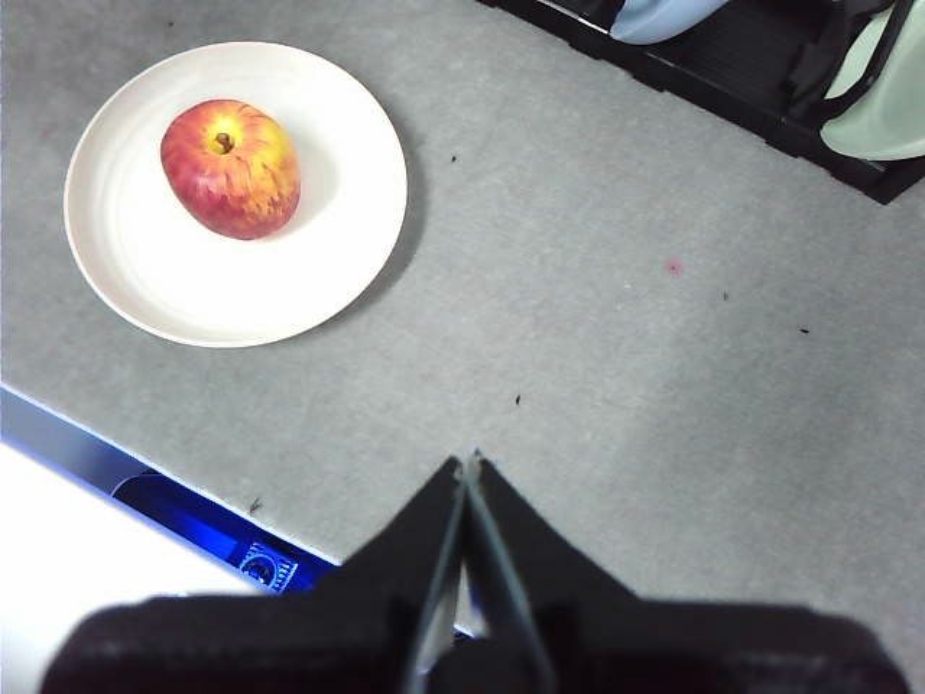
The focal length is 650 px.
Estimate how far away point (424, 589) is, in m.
0.075
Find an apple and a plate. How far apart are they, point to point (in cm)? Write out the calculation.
Apple: at (229, 162), depth ≈ 34.9 cm
Plate: at (200, 288), depth ≈ 39.8 cm
Offset across the image ≈ 7.2 cm
Depth offset = 39.8 - 34.9 = 4.9 cm
Total distance = √(offset across the image² + depth offset²) = √(7.2² + 4.9²) = 8.7 cm
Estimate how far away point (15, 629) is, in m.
0.348
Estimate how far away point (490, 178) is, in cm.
42.7
